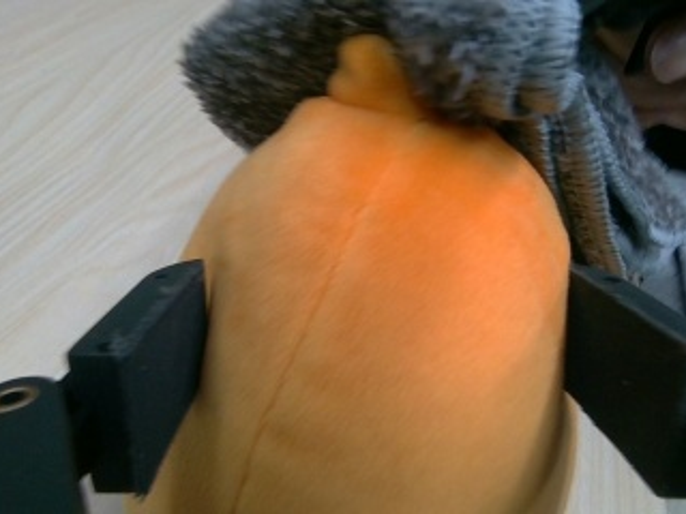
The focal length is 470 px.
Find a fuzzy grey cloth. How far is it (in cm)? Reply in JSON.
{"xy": [502, 63], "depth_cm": 9.4}
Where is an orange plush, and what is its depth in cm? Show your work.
Location: (378, 240)
Opposite edges: (209, 275), (567, 275)
Apparent span = 567 - 209 = 358 px
Physical span: about 7.0 cm
Depth = focal length * physical span / apparent span = 470 * 7.0 / 358 = 9.2 cm
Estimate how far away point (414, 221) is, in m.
0.08
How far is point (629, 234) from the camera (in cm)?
13.3
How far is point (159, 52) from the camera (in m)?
0.34
